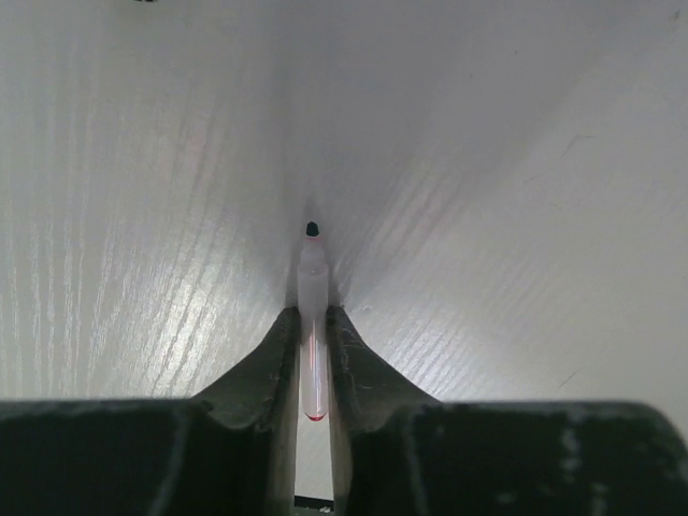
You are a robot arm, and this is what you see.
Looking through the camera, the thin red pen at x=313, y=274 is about 0.13 m away.
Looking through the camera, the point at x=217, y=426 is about 0.04 m away.
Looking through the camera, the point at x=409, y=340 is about 0.16 m away.
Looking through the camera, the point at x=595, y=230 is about 0.14 m away.
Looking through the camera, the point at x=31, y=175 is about 0.11 m away.
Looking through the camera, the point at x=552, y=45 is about 0.10 m away.
